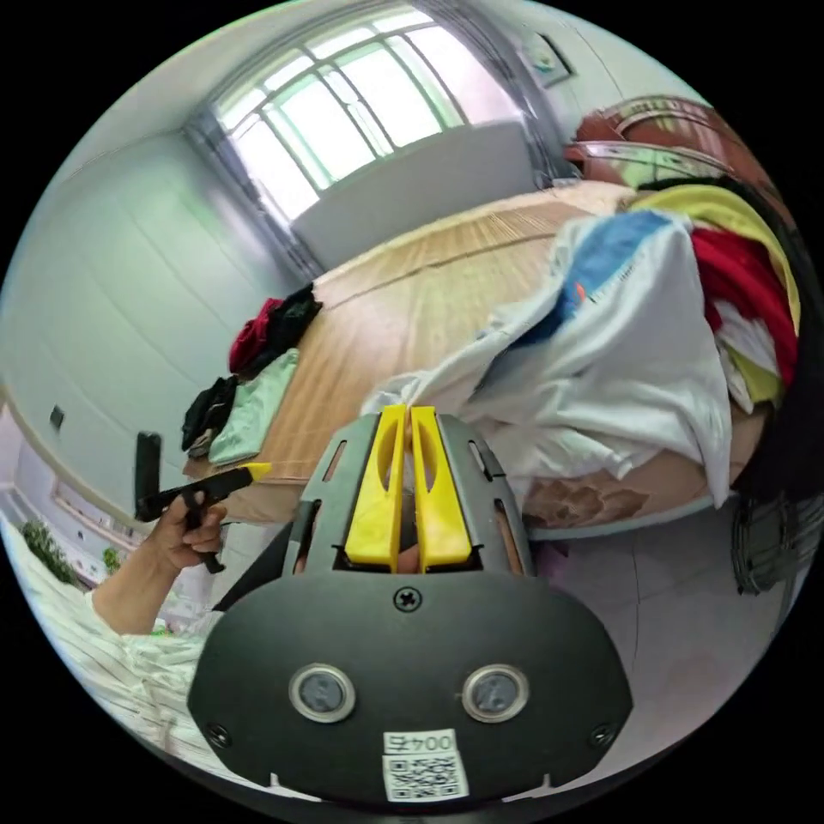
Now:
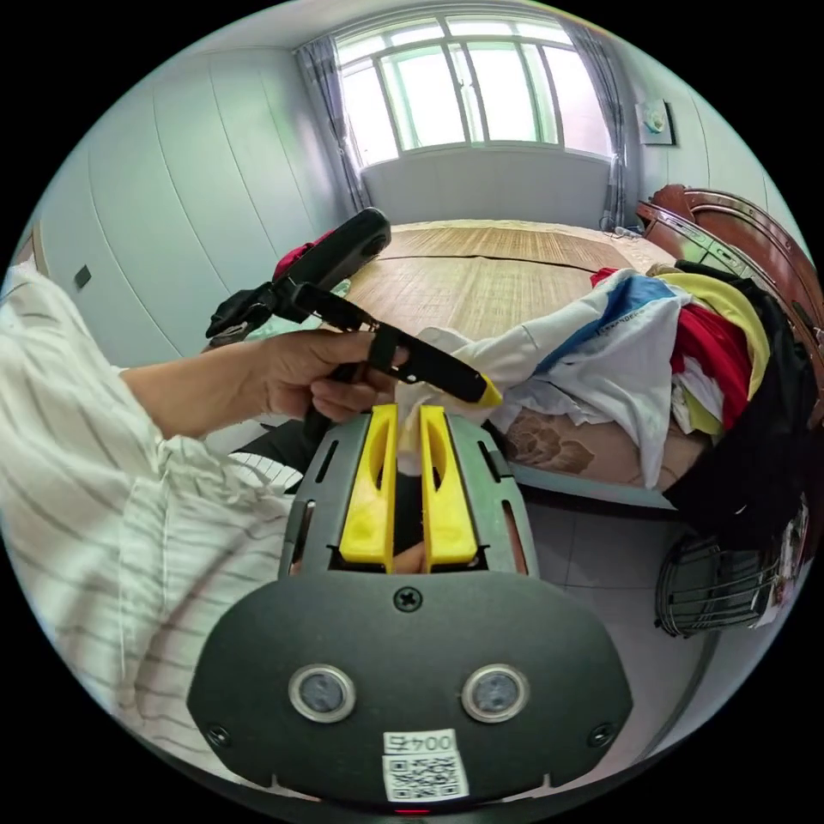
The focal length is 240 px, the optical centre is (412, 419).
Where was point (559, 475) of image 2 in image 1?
[608, 524]
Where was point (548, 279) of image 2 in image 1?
[509, 263]
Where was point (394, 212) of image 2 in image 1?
[334, 254]
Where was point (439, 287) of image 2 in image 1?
[388, 323]
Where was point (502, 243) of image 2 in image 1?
[445, 244]
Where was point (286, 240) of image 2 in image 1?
[240, 317]
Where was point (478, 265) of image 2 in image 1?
[425, 280]
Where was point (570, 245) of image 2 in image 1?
[517, 218]
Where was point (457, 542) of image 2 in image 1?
moved
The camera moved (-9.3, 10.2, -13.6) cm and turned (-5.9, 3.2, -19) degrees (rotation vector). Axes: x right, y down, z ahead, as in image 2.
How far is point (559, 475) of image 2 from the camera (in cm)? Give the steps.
Same point in image 1: (608, 524)
Lens distortion: too large to triangulate
Depth ≈ 44.6 cm
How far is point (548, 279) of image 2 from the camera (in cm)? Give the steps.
Same point in image 1: (509, 263)
Lens distortion: too large to triangulate
Depth ≈ 69.3 cm
